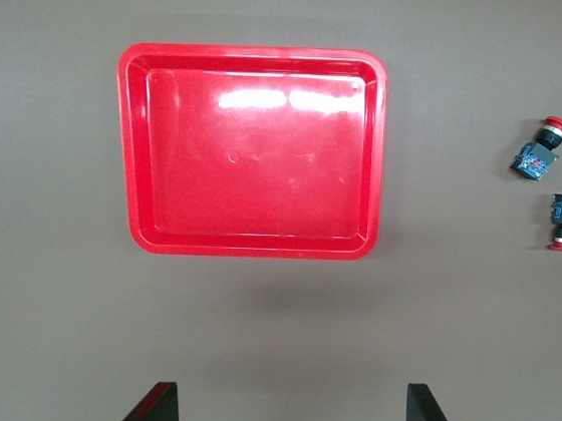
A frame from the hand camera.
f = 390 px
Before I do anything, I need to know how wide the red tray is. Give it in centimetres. Around 33.4 cm.
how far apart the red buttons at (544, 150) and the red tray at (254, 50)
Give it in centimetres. Around 38.5 cm.
